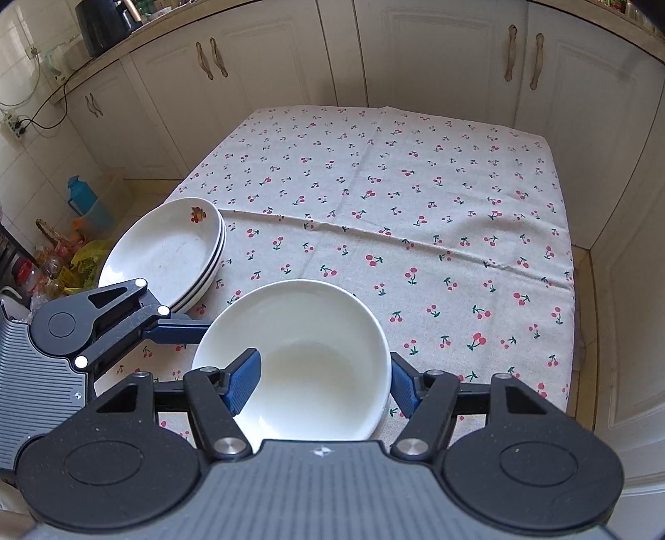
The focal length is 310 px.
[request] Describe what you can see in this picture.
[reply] A robot gripper holds a white bowl over a table with a cherry-print cloth and a stack of plates, with white kitchen cabinets behind.
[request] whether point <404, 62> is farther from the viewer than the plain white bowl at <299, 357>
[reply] yes
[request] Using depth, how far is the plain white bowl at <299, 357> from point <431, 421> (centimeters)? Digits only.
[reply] 10.2
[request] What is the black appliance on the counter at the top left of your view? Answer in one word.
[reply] Kettle
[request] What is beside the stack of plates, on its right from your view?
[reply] A white bowl
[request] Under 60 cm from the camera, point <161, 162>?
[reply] no
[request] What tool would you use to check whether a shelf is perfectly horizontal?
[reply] A spirit level
